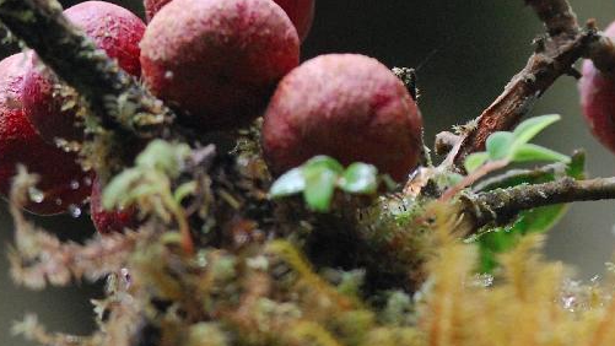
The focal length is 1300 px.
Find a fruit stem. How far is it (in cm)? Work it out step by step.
Pixel: (534, 73)
Endpoints: (419, 190), (576, 16)
Size in pixels = √((576 - 419)² + (190 - 16)²) = 234 px
Physical size ≈ 3.4 cm
Distance = focal length × physical size / size in pixels = 1300 × 3.4 / 234 = 18.9 cm
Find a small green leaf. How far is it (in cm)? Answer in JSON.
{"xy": [538, 155], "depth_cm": 16.1}
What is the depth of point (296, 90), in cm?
15.0
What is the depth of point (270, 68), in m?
0.153
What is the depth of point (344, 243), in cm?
15.4
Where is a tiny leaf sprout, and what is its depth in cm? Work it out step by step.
Pixel: (324, 182)
Endpoints: (268, 192), (377, 176)
Size in pixels = √((377 - 268)² + (192 - 176)²) = 110 px
Physical size ≈ 1.2 cm
Distance = focal length × physical size / size in pixels = 1300 × 1.2 / 110 = 14.2 cm
